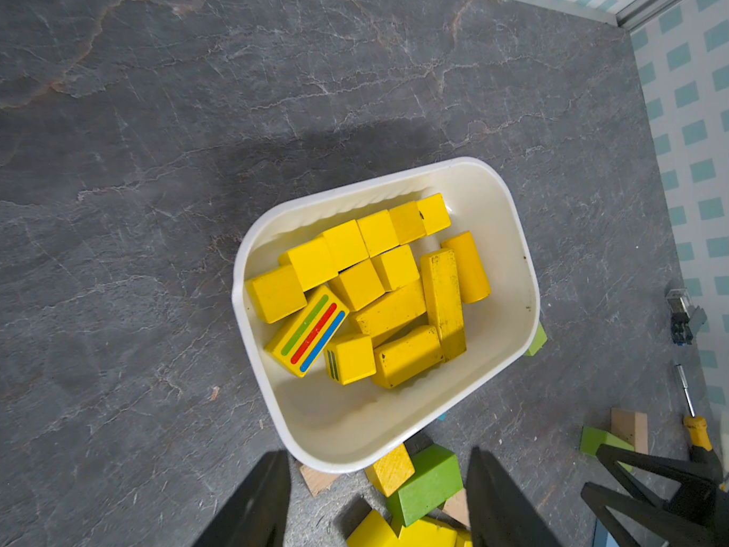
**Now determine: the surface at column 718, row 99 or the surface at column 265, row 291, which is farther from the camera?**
the surface at column 718, row 99

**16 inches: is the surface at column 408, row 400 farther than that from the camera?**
no

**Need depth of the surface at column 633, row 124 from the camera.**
21.8 inches

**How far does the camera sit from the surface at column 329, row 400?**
11.0 inches

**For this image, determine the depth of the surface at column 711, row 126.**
21.5 inches

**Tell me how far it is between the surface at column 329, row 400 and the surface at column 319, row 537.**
3.7 inches

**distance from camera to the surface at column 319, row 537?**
10.6 inches

